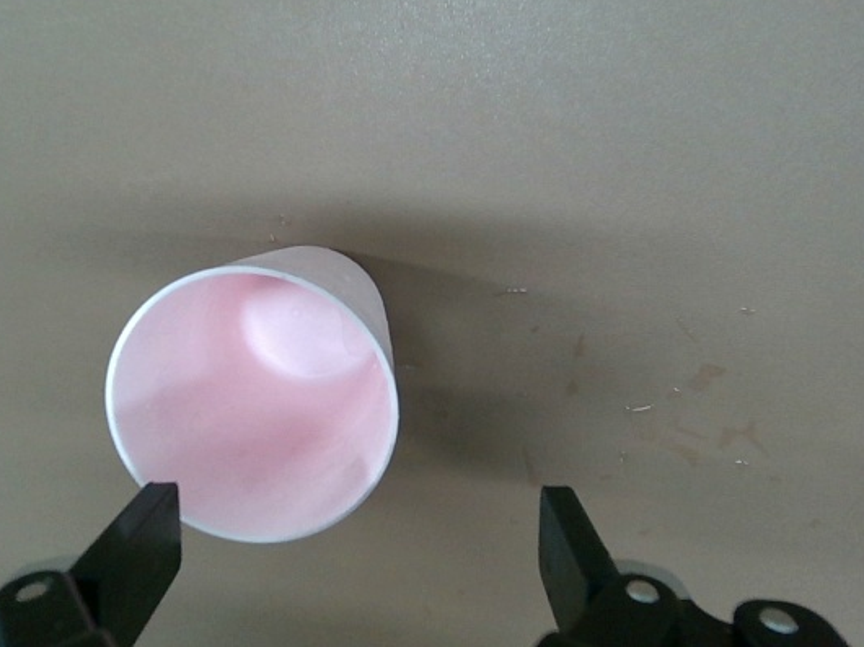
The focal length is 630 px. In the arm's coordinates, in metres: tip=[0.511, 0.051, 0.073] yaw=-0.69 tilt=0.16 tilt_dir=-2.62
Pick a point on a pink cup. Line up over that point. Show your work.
Pink cup: at (253, 385)
Where the gripper would land: (368, 466)
Offset right in the picture ≈ -0.048 m
Offset up in the picture ≈ 0.002 m
Picture right, in the arm's axes = (cos(yaw), sin(yaw)) = (cos(-0.69), sin(-0.69)) = (0.771, -0.637)
Picture up, in the arm's axes = (-sin(yaw), cos(yaw)) = (0.637, 0.771)
Move = offset right × picture right + offset up × picture up = -0.048 × (0.771, -0.637) + 0.002 × (0.637, 0.771) = (-0.036, 0.032) m
New position = tip + move = (0.511, 0.051) + (-0.036, 0.032) = (0.475, 0.083) m
Distance to move = √((-0.036)² + 0.032²) = 0.048 m
Lined up already (within 0.02 m)? 0.048 ≥ 0.02, so no
